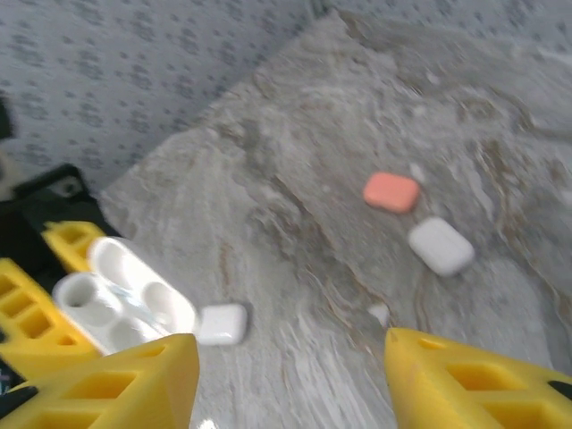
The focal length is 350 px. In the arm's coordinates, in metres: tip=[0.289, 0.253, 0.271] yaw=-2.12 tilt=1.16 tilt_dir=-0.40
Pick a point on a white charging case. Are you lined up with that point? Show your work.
White charging case: at (121, 304)
Spot straight below the gripper: below the picture
Offset right in the picture ~ -0.085 m
Offset up in the picture ~ 0.036 m
Picture right, in the arm's axes = (cos(yaw), sin(yaw)) = (cos(-2.12), sin(-2.12)) = (-0.522, -0.853)
Picture up, in the arm's axes = (-sin(yaw), cos(yaw)) = (0.853, -0.522)
Move = offset right * picture right + offset up * picture up = -0.085 * (-0.522, -0.853) + 0.036 * (0.853, -0.522) = (0.075, 0.054) m
New position = tip + move = (0.289, 0.253) + (0.075, 0.054) = (0.364, 0.307) m
Distance to move = sqrt(0.075**2 + 0.054**2) = 0.092 m
Lined up (within 0.02 m)? 0.092 >= 0.02, so no
